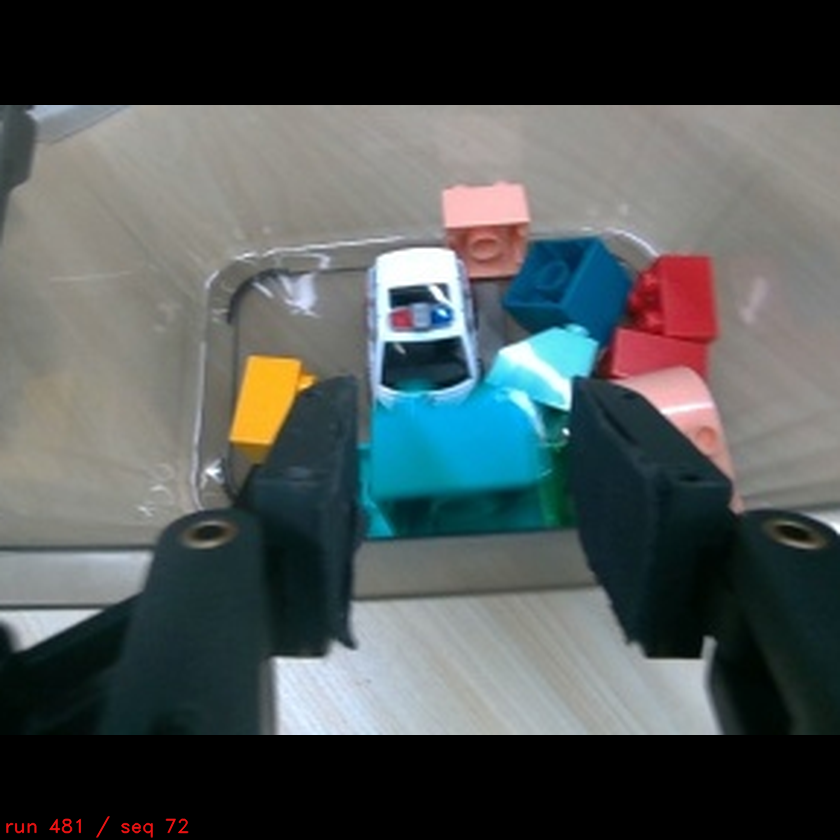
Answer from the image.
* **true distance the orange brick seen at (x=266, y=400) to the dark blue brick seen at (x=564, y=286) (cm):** 11
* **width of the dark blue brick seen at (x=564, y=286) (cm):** 4
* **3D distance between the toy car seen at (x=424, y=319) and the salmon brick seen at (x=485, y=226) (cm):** 5
